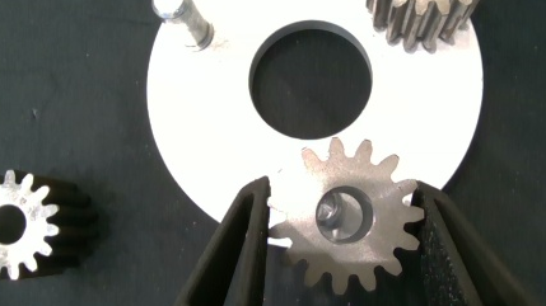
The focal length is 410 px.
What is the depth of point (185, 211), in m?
0.173
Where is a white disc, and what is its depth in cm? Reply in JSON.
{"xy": [223, 149], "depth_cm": 16.7}
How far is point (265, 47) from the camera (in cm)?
17.3
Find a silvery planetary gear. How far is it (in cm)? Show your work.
Location: (56, 213)
Edges: (26, 174), (26, 269)
Span in the image = 269 - 174 = 95 px
Actual span ≈ 3.6 cm
Distance = focal length × actual span / span in the image = 410 × 3.6 / 95 = 15.5 cm
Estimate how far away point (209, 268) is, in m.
0.086
